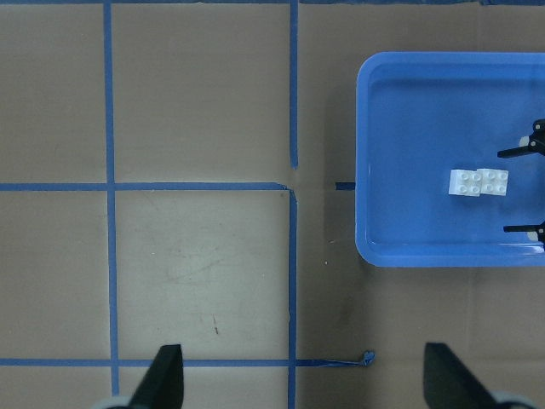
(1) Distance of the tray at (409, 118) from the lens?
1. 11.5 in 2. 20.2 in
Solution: 2. 20.2 in
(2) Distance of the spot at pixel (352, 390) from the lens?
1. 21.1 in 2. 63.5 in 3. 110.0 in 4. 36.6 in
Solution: 1. 21.1 in
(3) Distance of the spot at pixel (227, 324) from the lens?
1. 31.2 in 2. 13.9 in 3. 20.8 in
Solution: 3. 20.8 in
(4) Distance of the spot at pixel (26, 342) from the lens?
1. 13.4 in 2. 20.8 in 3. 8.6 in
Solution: 2. 20.8 in
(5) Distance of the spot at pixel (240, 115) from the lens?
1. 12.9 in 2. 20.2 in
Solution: 2. 20.2 in
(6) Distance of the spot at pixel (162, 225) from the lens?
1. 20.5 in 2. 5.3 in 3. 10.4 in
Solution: 1. 20.5 in
